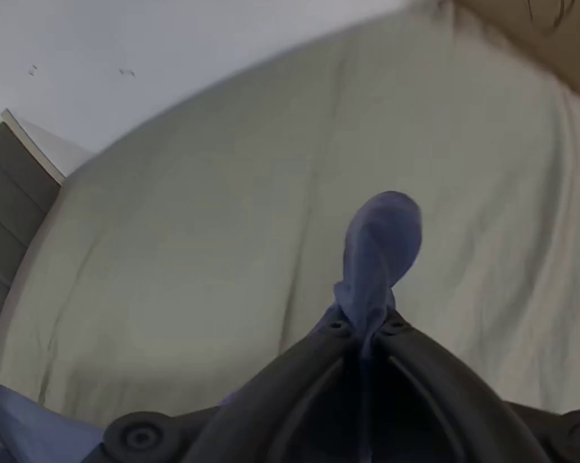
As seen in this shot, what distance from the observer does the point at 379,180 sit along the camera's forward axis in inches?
13.53

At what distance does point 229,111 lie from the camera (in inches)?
25.74

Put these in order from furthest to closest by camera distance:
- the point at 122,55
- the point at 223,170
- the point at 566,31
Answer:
1. the point at 122,55
2. the point at 223,170
3. the point at 566,31

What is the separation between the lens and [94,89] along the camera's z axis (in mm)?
855

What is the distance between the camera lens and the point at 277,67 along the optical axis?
692mm

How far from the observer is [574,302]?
0.582ft

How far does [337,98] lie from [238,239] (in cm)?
28.1

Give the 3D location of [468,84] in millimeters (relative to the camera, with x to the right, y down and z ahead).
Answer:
(250, -207, 368)

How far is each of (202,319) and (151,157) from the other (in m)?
0.497

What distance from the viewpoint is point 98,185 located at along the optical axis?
0.803m

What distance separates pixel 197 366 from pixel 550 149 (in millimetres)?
442

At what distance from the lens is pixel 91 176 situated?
0.896 meters

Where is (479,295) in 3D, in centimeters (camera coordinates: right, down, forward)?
(14.9, 5.8, 22.5)

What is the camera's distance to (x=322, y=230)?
0.343 metres

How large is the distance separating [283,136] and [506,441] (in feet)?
1.597

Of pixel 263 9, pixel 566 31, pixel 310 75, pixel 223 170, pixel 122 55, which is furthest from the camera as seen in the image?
pixel 122 55

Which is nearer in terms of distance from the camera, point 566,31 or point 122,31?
point 566,31

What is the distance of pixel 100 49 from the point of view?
0.749m

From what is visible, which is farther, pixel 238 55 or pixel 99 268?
pixel 238 55

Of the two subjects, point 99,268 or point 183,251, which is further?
point 99,268

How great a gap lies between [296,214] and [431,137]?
18.9 centimetres

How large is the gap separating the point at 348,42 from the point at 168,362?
69.2 cm

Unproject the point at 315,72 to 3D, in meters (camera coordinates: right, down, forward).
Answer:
(0.043, -0.319, 0.586)
